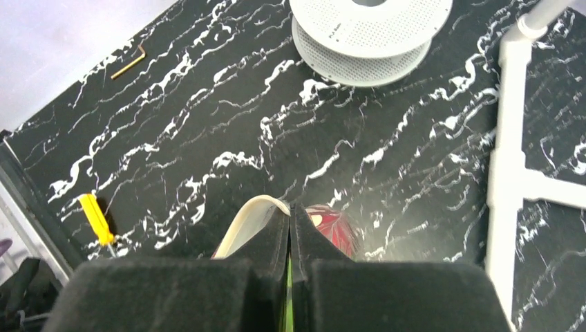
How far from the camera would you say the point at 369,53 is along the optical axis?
1.120ft

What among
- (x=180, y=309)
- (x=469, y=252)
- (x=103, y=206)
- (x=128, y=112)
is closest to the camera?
(x=180, y=309)

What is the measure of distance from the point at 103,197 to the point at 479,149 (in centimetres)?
48.4

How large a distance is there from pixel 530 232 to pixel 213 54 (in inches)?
18.30

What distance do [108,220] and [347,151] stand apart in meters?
0.317

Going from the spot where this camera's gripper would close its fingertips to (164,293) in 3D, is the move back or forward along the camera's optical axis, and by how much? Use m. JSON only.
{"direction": "back", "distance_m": 0.118}

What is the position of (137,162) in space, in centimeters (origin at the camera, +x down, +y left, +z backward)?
(-0.9, 20.6, -39.5)

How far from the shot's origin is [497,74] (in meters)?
0.397

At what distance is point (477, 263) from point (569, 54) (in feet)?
1.026

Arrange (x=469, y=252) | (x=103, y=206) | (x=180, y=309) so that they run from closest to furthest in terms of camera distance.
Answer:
1. (x=180, y=309)
2. (x=469, y=252)
3. (x=103, y=206)

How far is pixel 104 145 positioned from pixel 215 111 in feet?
0.520

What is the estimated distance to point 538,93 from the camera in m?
0.387

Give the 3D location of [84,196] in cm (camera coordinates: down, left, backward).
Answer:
(3.4, 25.9, -36.8)

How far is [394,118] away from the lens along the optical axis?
389 millimetres

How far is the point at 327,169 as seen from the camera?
1.237ft

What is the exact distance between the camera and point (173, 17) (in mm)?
452

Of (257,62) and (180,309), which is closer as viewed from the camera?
(180,309)

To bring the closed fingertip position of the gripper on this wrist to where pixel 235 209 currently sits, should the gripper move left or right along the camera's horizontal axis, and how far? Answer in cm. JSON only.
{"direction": "left", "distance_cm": 7.0}

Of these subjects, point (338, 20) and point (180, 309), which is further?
point (338, 20)

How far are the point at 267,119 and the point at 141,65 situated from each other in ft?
0.682

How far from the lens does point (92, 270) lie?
0.109 feet

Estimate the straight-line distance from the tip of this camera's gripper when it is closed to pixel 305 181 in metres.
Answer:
0.226

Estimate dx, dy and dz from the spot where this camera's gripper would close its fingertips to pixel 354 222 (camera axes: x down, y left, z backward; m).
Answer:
(0.045, -0.075, -0.209)

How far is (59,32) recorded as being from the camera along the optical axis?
0.405m

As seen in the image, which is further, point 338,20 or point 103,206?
point 103,206

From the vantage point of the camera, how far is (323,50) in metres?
0.397

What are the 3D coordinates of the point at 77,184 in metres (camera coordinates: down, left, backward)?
(0.020, 0.285, -0.392)
